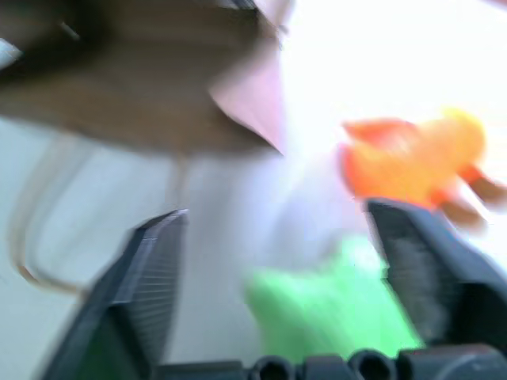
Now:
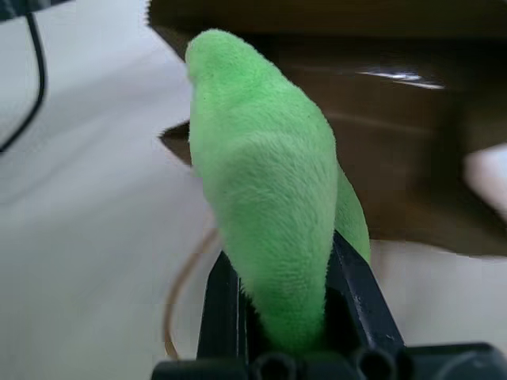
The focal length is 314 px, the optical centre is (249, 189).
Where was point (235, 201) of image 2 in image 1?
moved
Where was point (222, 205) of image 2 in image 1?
moved
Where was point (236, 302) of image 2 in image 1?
on the gripper
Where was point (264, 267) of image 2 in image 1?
moved
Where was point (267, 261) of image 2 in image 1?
moved
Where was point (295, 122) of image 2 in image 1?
moved
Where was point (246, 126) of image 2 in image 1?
moved
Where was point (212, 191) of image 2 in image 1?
moved
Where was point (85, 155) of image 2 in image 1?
out of view
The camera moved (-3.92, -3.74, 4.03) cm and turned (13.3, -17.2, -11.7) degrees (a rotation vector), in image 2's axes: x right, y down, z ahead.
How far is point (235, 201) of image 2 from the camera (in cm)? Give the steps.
Same point in image 1: it moved, so can't triangulate
Depth ≈ 6.0 cm
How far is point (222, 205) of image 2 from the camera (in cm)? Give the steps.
Same point in image 1: it moved, so can't triangulate
Depth ≈ 6.2 cm
